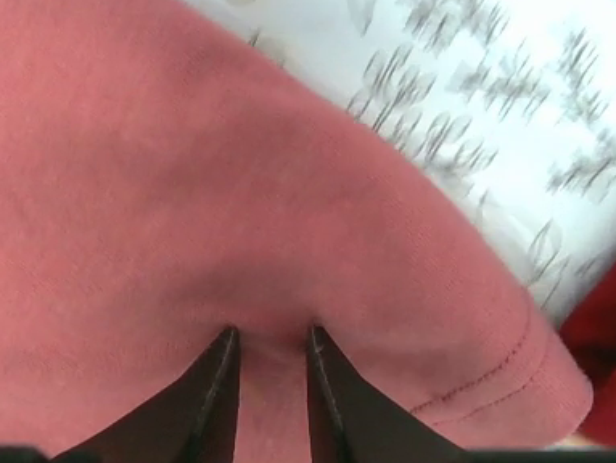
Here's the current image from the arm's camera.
> distance camera pixel (404, 190)
A: 13.3 cm B: 7.5 cm
A
> distance camera pixel (232, 388)
A: 9.0 cm B: 13.0 cm
B
> distance camera pixel (105, 362)
A: 5.6 cm B: 22.9 cm C: 14.3 cm D: 9.0 cm
C
> distance camera pixel (377, 317)
A: 13.9 cm B: 22.9 cm
A
> distance camera pixel (262, 328)
A: 28.4 cm B: 14.3 cm C: 56.7 cm
B
> distance camera pixel (110, 36)
A: 8.7 cm B: 12.2 cm
B
> What distance is pixel (7, 269) from the camera at?
A: 20.1 cm B: 13.6 cm
B
